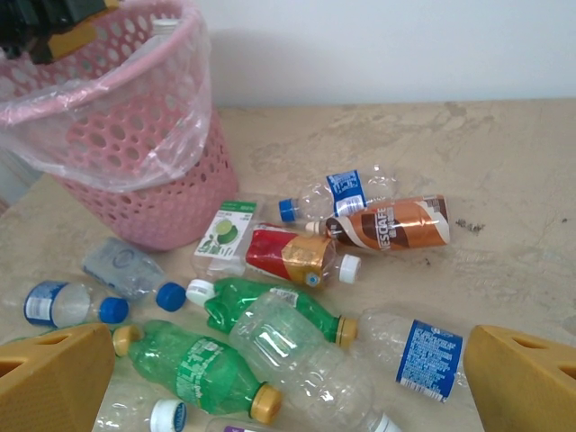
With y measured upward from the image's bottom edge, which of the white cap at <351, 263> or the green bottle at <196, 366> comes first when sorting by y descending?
the white cap
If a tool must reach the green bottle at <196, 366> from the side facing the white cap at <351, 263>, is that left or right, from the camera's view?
right
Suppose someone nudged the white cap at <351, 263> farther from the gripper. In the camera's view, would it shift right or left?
right
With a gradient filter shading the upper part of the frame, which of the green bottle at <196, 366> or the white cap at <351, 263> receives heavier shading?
the white cap
